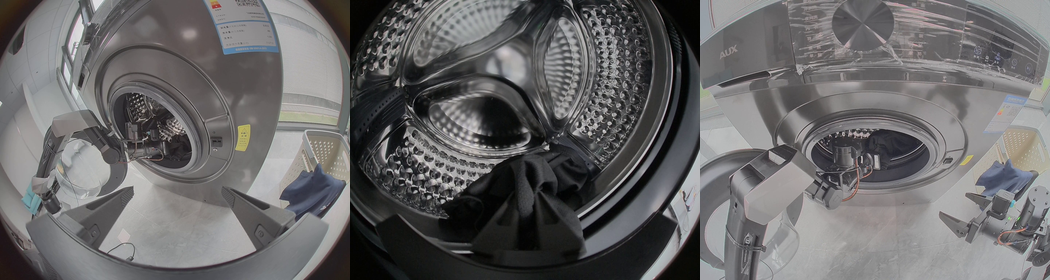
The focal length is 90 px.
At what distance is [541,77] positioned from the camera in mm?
183

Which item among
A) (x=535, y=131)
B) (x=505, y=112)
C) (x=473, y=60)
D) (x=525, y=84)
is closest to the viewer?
(x=473, y=60)

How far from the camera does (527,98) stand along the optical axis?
205 mm

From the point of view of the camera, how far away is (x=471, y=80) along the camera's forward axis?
0.152 meters

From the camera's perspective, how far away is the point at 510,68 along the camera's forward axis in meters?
0.156

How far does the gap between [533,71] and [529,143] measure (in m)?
0.206

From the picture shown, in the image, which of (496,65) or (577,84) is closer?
(496,65)

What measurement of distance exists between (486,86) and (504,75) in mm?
41

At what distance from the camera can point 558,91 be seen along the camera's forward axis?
0.229 metres

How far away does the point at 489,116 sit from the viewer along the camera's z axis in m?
0.221

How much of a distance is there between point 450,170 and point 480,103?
16.9 cm

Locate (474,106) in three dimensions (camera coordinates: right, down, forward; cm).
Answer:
(-11.4, -7.5, 19.3)

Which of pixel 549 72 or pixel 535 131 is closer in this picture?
pixel 549 72

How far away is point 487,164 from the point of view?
0.256m

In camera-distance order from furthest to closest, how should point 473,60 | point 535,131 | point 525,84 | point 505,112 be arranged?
point 535,131, point 505,112, point 525,84, point 473,60

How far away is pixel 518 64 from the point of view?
0.507 feet

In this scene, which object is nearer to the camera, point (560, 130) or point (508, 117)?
point (508, 117)

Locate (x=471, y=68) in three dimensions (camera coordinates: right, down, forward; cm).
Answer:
(-10.0, -13.3, 13.6)

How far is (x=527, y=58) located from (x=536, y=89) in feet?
0.220

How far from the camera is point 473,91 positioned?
0.550 ft

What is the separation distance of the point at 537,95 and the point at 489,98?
0.358ft

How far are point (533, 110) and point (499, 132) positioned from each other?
0.113m

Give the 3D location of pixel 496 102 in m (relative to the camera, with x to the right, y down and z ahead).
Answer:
(-0.062, -0.083, 0.198)
